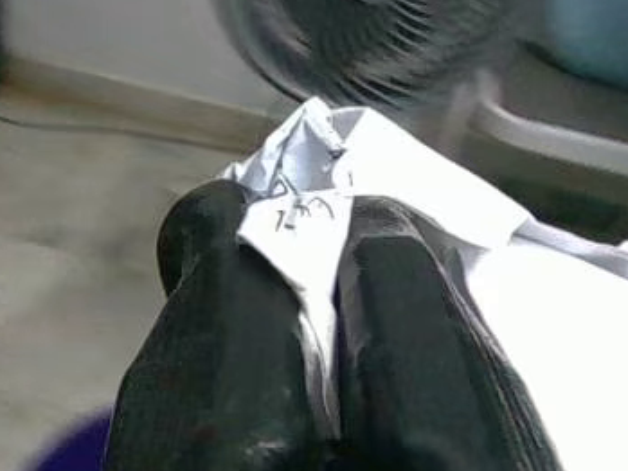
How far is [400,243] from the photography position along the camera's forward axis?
7.5 centimetres

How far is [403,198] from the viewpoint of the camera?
9.8 centimetres

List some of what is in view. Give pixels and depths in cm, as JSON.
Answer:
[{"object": "crumpled white paper", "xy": [429, 178], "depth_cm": 10.3}]

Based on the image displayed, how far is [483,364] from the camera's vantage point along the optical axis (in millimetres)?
64

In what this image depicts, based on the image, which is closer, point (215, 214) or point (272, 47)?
point (215, 214)

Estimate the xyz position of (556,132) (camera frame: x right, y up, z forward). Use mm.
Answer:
(318, 137, 998)

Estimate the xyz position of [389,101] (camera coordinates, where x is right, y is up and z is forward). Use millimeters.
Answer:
(60, 108, 597)

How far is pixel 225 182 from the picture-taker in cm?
9.1

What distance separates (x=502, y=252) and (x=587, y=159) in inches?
38.03

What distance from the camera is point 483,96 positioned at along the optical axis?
104.4 cm

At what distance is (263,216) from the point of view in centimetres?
7.6

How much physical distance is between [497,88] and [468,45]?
1.706 ft

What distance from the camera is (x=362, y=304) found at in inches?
2.67

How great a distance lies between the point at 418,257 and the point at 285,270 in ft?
0.043

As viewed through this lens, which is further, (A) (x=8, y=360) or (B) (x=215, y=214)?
(A) (x=8, y=360)

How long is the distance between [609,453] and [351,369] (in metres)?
0.036

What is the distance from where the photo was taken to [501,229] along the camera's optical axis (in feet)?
0.350

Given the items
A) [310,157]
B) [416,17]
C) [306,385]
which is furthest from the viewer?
[416,17]
